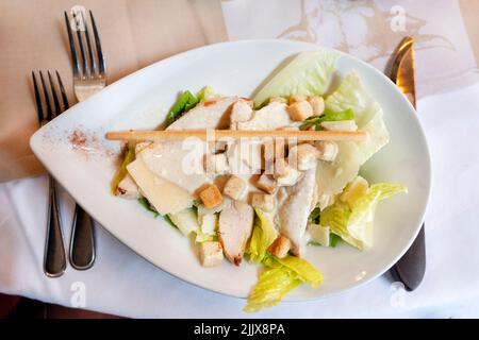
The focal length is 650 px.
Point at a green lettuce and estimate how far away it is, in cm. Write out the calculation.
Position in the image: (352, 149)
Edge pixels: (337, 192), (358, 74)
Size in the image = sqrt((358 - 337)^2 + (192 - 74)^2) = 120 px
Physical size ≈ 9.5 cm
Distance from the camera = focal length * physical size / size in the image = 650 * 9.5 / 120 = 51.5 cm
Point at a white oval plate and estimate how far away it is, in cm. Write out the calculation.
Position in the image: (232, 79)
Edge pixels: (34, 136), (427, 193)
Size in the image = sqrt((427 - 34)^2 + (193 - 136)^2) = 397 px
Physical size ≈ 30.7 cm
Distance from the camera = focal length * physical size / size in the image = 650 * 30.7 / 397 = 50.3 cm
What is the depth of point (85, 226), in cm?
51.7
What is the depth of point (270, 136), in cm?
50.7
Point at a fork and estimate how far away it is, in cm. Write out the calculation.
Position in the image: (85, 89)
Edge pixels: (83, 268), (89, 11)
Size in the image = sqrt((89 - 83)^2 + (268 - 11)^2) = 257 px
Physical size ≈ 21.3 cm
Distance from the camera = focal length * physical size / size in the image = 650 * 21.3 / 257 = 53.9 cm
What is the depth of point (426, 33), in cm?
59.5
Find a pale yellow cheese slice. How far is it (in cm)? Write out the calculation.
Position in the image: (159, 189)
Edge pixels: (128, 165), (184, 208)
Size in the image = sqrt((184 - 128)^2 + (208 - 165)^2) = 71 px
Physical size ≈ 5.5 cm
Distance from the camera = focal length * physical size / size in the image = 650 * 5.5 / 71 = 50.4 cm
